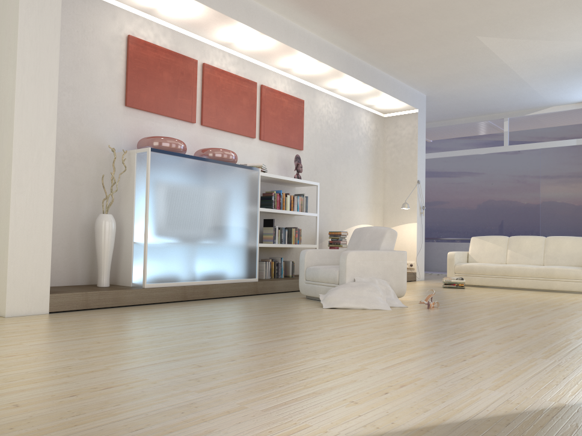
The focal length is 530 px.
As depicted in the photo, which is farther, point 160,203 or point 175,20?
point 175,20

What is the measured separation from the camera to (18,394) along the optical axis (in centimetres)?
209

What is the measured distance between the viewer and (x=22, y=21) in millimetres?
4291

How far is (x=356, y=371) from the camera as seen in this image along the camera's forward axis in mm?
2624

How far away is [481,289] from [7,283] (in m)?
6.65

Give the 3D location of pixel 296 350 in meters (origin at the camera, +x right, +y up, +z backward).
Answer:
(0.03, -0.78, -3.11)

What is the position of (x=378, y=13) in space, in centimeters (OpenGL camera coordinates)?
(111, 260, -680)

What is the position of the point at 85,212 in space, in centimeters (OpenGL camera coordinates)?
(-211, 5, -546)

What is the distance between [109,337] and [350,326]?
177cm

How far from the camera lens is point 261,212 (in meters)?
7.61

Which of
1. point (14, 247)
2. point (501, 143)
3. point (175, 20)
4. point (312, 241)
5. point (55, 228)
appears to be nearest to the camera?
point (14, 247)

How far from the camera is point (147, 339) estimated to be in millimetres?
3369

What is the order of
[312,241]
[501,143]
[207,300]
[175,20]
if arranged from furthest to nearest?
[501,143] > [312,241] > [175,20] > [207,300]

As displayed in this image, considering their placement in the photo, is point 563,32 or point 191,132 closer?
point 191,132

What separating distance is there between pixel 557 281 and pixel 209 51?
5.97 metres

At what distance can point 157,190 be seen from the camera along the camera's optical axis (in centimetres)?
535

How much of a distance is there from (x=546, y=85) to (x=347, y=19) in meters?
4.67

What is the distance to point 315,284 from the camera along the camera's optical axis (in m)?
6.00

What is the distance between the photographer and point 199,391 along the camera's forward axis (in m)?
2.19

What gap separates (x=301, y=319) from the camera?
4.45 m

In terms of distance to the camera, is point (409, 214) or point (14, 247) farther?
point (409, 214)

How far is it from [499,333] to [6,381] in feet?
10.5

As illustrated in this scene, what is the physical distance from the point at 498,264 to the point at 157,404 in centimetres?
771
